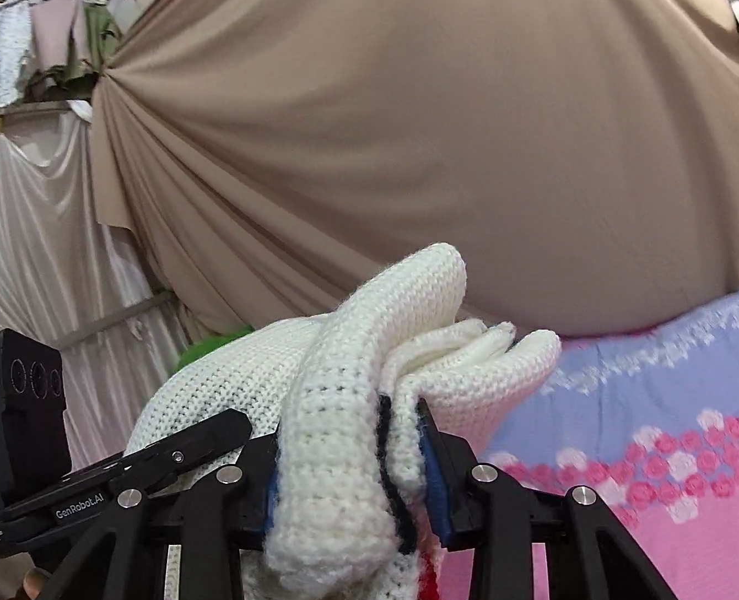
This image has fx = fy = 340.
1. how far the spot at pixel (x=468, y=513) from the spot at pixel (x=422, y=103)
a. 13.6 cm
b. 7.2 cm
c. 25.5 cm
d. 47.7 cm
d.
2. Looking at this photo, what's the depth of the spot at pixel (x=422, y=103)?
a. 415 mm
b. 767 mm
a.
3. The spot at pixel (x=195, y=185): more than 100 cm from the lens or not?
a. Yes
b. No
b.
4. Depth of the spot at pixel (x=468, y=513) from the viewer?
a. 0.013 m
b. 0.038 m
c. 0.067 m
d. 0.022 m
c.
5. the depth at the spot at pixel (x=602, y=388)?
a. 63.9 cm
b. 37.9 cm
b.
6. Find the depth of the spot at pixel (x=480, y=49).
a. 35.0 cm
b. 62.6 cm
a.
